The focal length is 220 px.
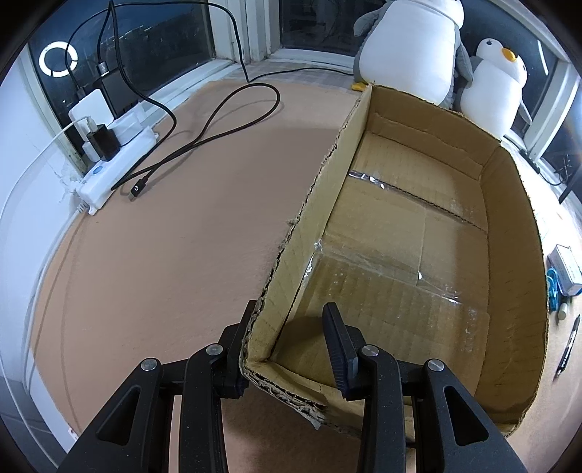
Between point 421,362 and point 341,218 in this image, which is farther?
point 341,218

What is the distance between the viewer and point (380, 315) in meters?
0.13

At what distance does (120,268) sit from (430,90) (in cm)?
45.7

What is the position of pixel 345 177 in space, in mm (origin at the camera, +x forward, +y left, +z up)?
(184, -46, 61)

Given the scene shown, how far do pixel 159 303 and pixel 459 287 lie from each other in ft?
0.74

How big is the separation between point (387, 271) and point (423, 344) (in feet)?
0.19

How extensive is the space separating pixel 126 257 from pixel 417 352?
23.4cm

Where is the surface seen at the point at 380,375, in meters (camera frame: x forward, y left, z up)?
(0.063, -0.030, -0.043)

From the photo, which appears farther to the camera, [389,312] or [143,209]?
[143,209]

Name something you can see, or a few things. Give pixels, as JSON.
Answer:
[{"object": "dark window glass", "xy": [159, 47]}]

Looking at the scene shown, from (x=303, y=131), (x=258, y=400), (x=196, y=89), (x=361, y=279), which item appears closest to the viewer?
(x=258, y=400)

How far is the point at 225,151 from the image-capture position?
0.21 meters

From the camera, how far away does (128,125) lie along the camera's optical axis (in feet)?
0.59

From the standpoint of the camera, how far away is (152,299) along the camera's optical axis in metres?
0.14

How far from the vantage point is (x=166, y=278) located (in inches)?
5.78

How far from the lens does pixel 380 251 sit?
0.15 meters

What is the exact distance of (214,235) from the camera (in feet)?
0.54

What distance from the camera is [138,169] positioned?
0.676ft
